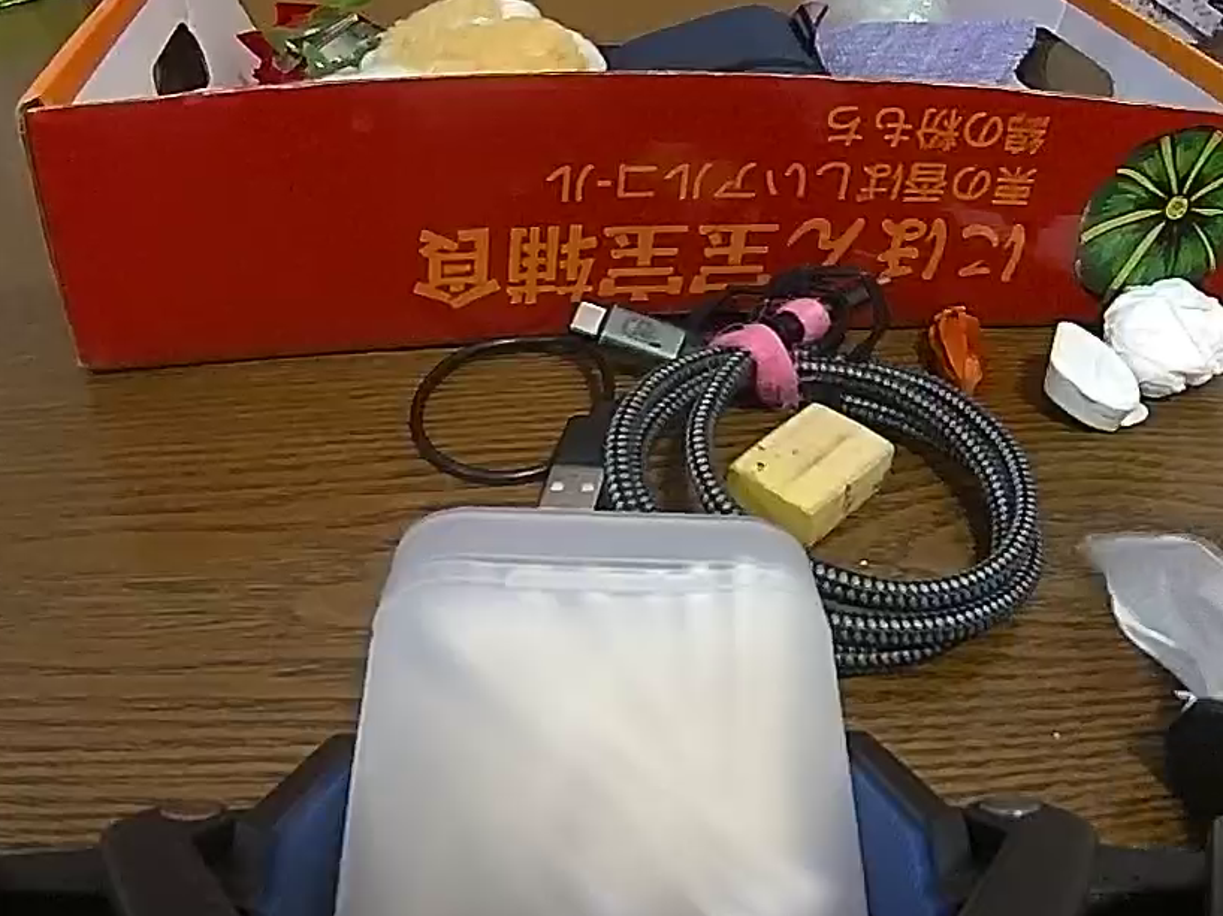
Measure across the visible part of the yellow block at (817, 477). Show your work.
Actual size ≈ 2.4 cm
Edges: (775, 429), (850, 514)
Apparent size = √((850 - 775)² + (514 - 429)²) = 113 px
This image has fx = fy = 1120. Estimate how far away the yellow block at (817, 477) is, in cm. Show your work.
Distance from the camera = focal length × actual size / apparent size = 1120 × 2.4 / 113 = 23.8 cm
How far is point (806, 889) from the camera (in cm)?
12.1
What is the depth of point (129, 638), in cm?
19.7
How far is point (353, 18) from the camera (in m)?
0.369
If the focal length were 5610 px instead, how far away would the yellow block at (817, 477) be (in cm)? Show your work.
Distance from the camera = focal length × actual size / apparent size = 5610 × 2.4 / 113 = 119.2 cm
